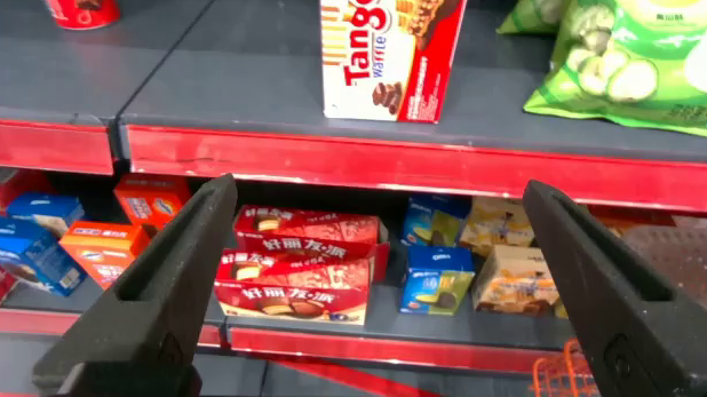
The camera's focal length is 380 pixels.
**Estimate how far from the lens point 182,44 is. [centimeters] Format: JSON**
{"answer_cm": 38.8}

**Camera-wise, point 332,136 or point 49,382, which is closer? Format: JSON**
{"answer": "point 49,382"}

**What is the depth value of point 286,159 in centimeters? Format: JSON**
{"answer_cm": 30.6}

